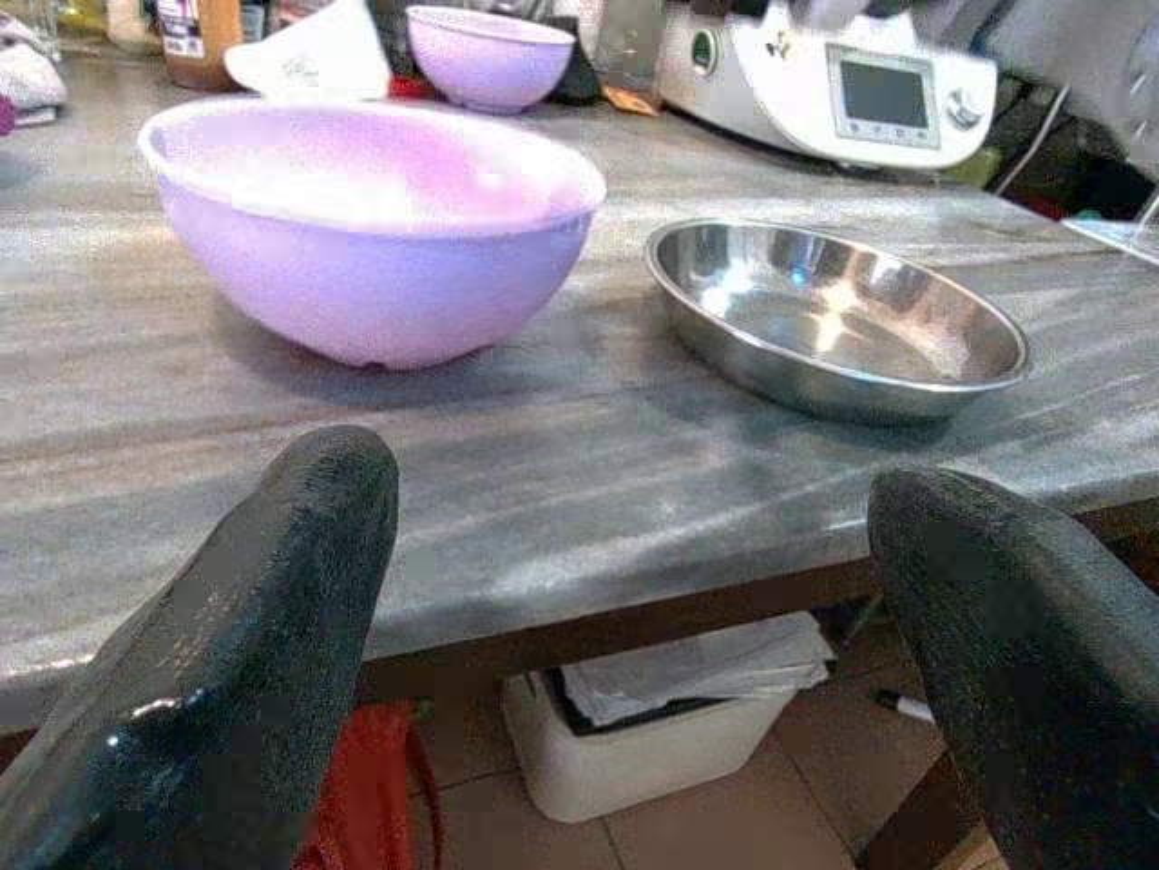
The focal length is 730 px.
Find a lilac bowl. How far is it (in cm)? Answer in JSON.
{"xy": [395, 236], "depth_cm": 18.7}
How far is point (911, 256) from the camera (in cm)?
48.3
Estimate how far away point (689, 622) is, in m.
0.225
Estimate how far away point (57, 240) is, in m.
0.293
